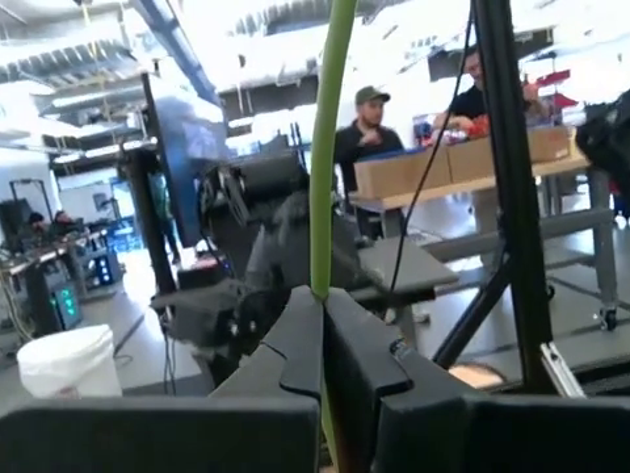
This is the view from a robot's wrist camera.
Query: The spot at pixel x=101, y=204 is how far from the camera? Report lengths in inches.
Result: 203.0 inches
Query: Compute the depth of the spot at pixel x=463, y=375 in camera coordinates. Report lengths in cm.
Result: 74.4 centimetres
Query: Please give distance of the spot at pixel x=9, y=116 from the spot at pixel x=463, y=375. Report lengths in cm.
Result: 567.6 centimetres
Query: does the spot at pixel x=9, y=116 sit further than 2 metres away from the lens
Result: yes
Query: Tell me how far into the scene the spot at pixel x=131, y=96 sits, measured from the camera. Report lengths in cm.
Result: 491.1 centimetres
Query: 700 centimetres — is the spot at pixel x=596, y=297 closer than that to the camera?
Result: yes
